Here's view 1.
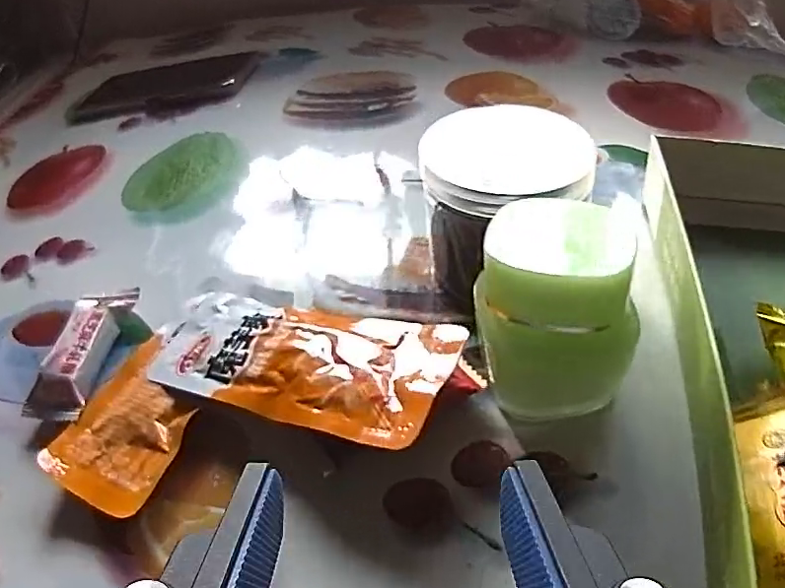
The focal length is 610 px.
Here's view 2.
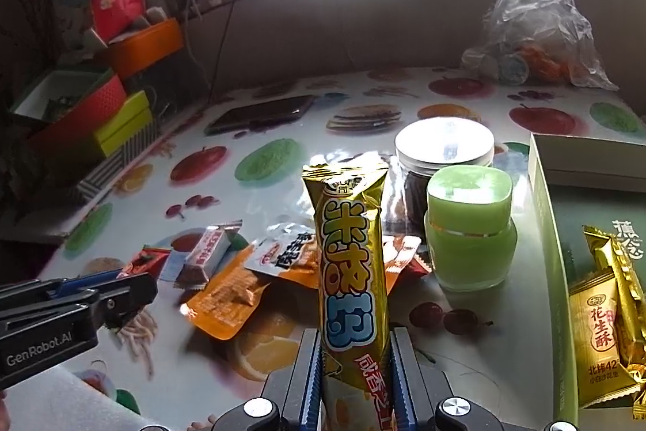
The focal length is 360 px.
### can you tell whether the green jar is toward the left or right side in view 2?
Right.

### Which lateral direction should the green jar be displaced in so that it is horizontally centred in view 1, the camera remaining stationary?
Left.

